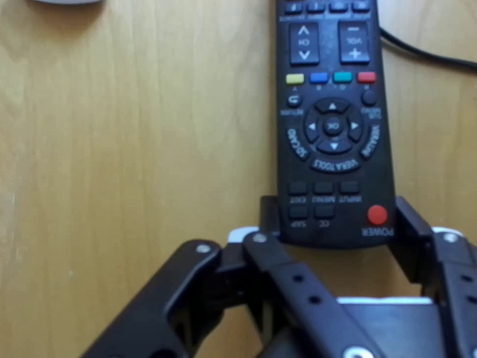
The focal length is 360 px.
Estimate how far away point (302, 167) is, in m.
0.15
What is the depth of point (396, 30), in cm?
19.8
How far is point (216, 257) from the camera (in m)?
0.11
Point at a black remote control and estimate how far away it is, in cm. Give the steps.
Location: (336, 187)
Endpoints: (277, 124), (387, 122)
Size in pixels = √((387 - 277)² + (124 - 122)²) = 110 px
Physical size ≈ 4.6 cm
Depth = focal length × physical size / size in pixels = 360 × 4.6 / 110 = 15.1 cm
